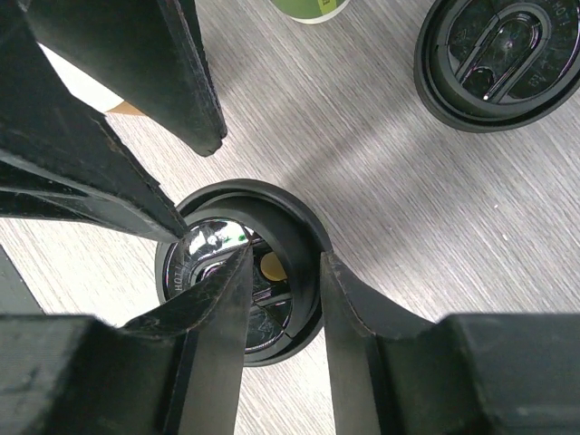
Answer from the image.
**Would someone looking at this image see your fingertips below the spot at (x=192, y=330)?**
no

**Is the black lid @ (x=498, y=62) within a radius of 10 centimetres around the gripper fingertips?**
no

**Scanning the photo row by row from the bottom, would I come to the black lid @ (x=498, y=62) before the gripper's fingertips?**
no

